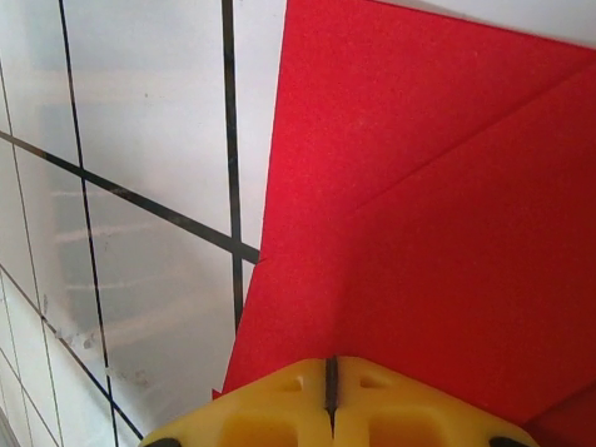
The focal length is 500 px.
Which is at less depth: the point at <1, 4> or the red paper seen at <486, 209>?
The red paper seen at <486, 209> sits closer.
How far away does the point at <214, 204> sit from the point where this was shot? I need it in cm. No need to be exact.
Looks like 12 centimeters.
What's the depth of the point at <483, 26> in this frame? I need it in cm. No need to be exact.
Around 6 centimeters.
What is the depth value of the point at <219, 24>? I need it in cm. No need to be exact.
It's roughly 10 centimeters from the lens.
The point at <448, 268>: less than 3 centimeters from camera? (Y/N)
N.
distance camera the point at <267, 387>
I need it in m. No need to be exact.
About 0.08 meters.
